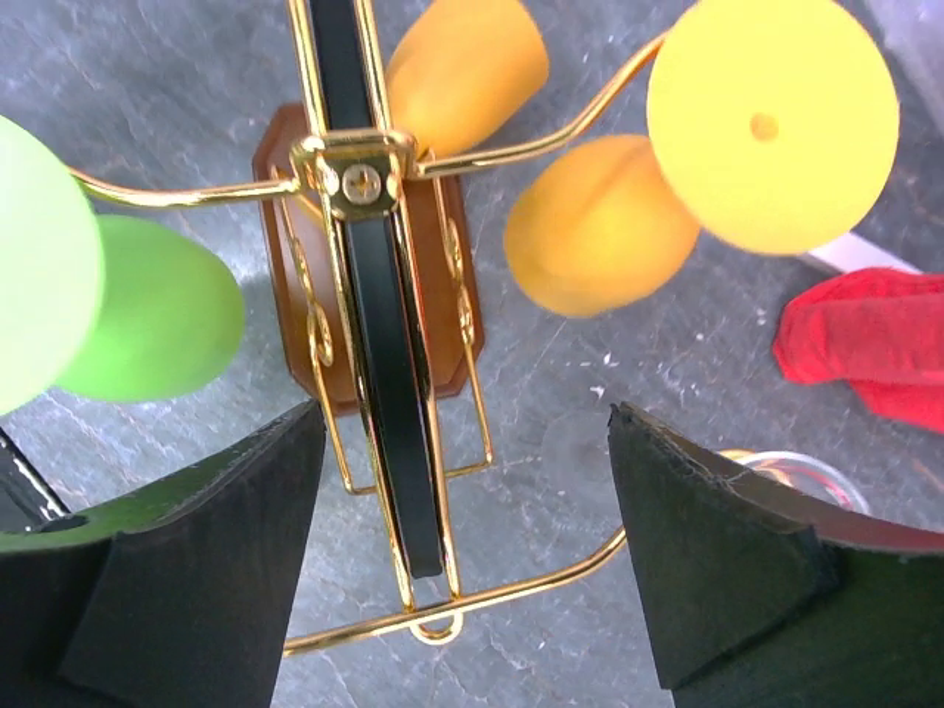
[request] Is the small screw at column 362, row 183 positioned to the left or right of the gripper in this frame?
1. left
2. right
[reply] 1.
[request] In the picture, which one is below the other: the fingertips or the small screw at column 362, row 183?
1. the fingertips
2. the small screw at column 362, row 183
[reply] 1.
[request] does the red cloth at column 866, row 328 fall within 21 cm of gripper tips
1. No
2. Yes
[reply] 1.
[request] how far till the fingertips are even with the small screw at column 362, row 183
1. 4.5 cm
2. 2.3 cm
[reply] 2.
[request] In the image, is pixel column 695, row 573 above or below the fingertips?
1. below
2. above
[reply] 1.
